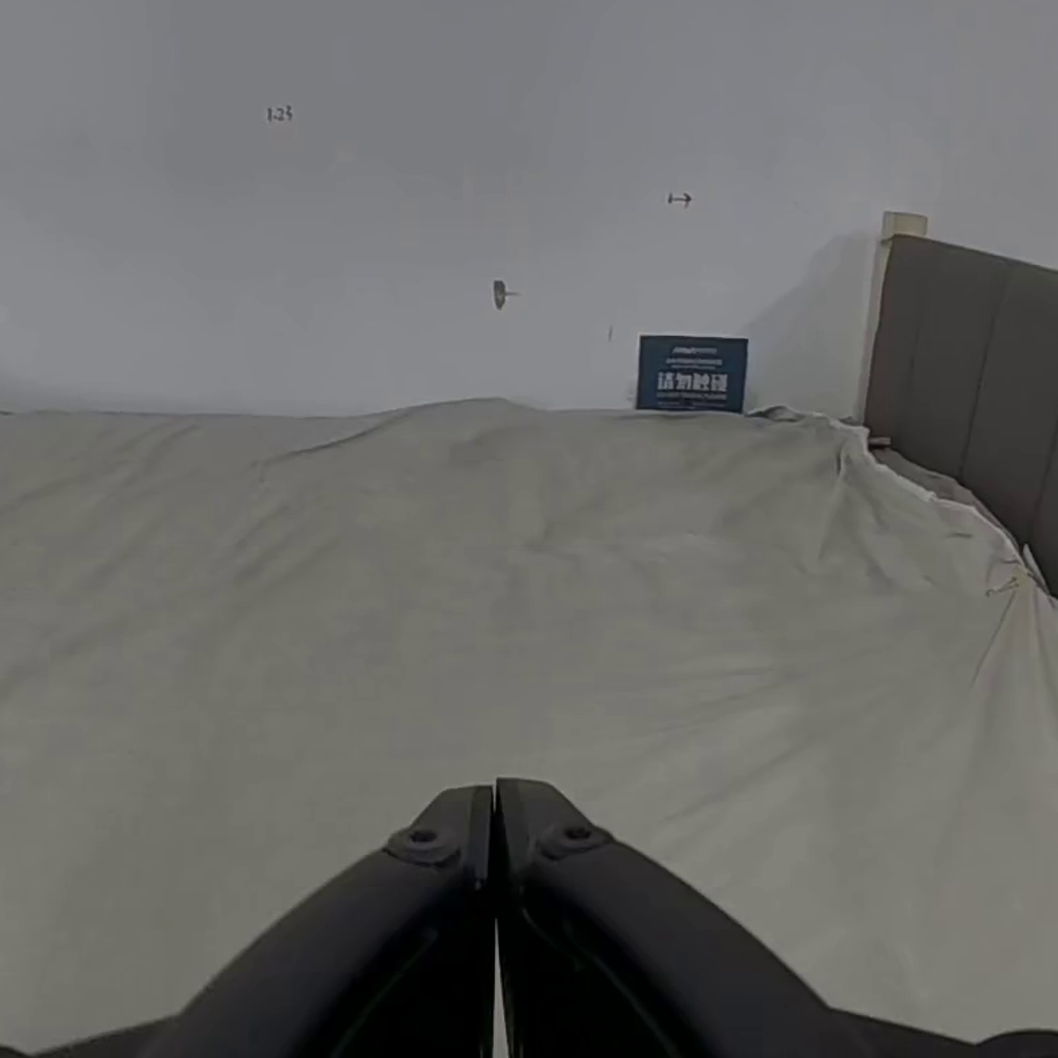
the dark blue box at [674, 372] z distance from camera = 1191 mm
